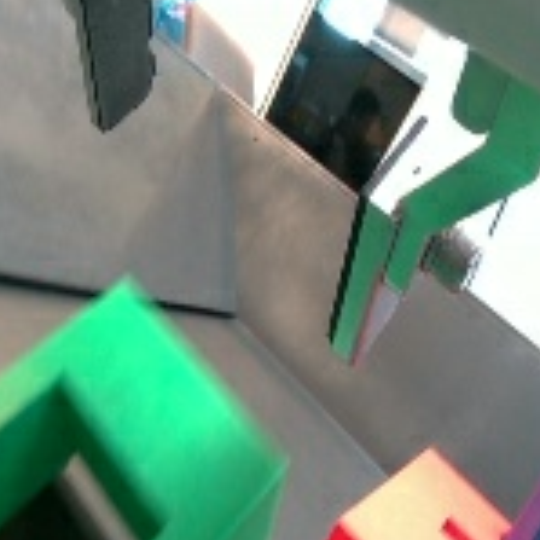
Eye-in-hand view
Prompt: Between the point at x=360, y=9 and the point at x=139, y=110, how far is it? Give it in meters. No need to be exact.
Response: 2.40 metres

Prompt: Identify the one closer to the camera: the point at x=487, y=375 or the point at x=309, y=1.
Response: the point at x=487, y=375

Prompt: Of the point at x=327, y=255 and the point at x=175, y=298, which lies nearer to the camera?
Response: the point at x=175, y=298

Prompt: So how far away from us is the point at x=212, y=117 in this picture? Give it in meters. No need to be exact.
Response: 0.63 metres

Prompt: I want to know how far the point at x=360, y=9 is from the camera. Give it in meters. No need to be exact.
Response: 2.71 metres

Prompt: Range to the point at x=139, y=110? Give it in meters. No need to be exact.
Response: 0.50 metres

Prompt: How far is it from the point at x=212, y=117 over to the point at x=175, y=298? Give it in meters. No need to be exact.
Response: 0.19 metres

